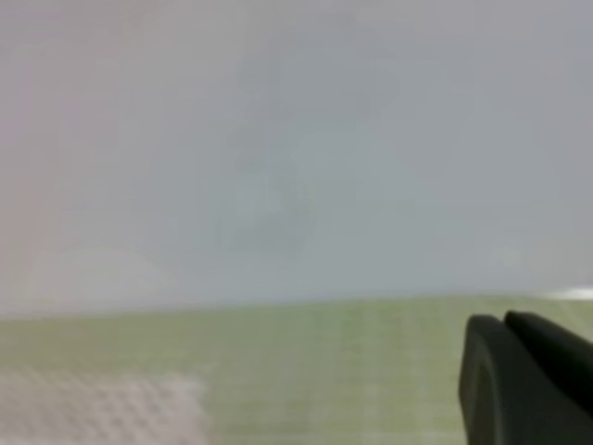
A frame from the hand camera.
Comparing the surface at [79, 398] with the surface at [99, 302], the object at greater depth is the surface at [99, 302].
Out of the surface at [106, 168] and the surface at [479, 54], closest to the camera is the surface at [479, 54].
The surface at [551, 52] is at a depth of 67.0 centimeters.
The surface at [149, 349] sits 71.4 centimeters from the camera.
From where the picture was taken, the surface at [327, 174] is about 76.6 centimeters away.
Measured point to point, the surface at [149, 349] and the surface at [327, 174] are 32.7 centimeters apart.
